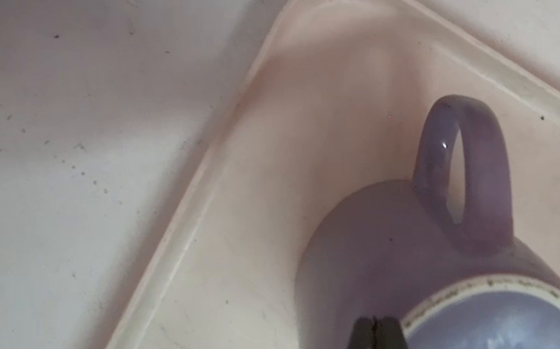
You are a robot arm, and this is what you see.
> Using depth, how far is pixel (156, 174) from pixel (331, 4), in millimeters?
94mm.
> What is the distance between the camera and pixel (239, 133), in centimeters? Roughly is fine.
18cm.
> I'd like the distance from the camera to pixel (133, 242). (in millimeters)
190mm.
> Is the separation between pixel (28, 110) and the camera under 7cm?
No.
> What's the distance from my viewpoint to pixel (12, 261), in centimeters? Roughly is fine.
19cm.
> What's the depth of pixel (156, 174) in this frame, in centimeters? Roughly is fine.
19cm.
